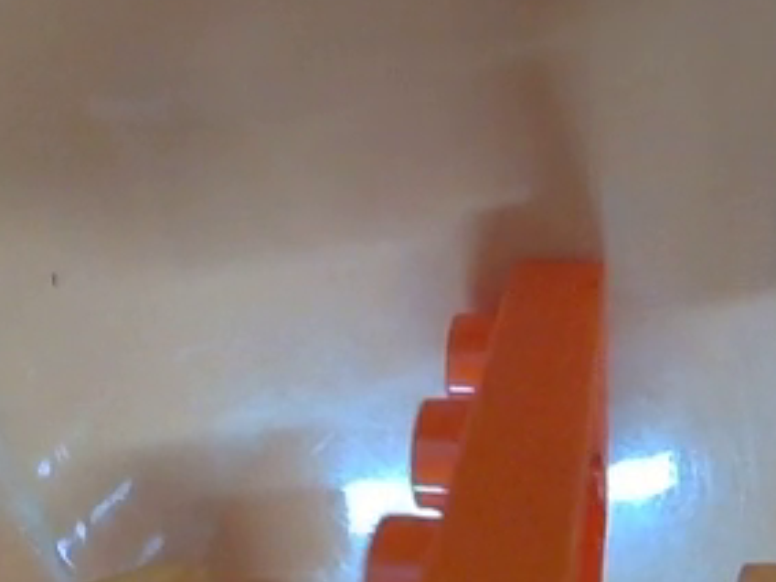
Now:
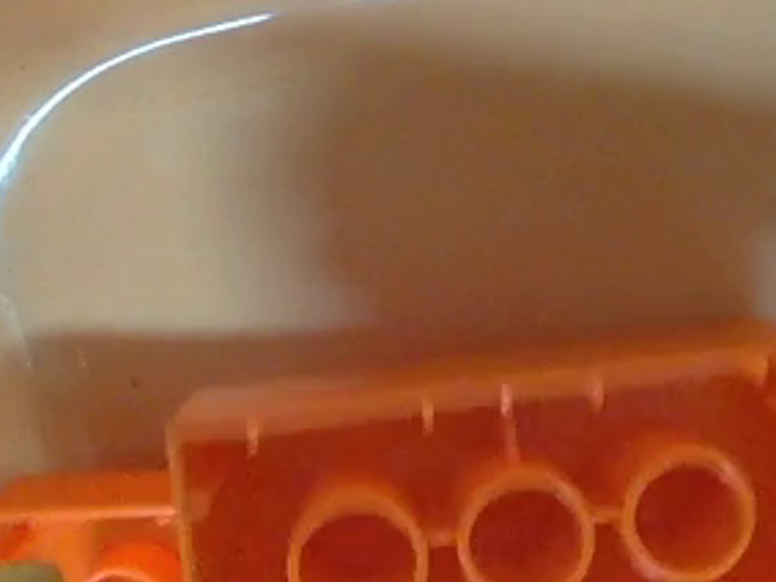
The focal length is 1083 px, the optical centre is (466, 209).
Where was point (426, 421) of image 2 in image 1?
moved
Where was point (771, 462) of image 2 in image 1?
moved
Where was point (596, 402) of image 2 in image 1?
moved
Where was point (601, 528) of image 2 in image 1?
moved
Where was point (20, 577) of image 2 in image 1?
on the gripper
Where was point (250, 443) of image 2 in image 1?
moved
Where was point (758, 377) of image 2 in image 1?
moved
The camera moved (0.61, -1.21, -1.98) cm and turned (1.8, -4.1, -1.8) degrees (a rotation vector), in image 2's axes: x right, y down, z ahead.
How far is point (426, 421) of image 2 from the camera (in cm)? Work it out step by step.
Match in image 1: it moved, so can't triangulate
Depth ≈ 11.0 cm
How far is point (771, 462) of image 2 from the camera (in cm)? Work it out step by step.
Match in image 1: it moved, so can't triangulate
Depth ≈ 11.1 cm
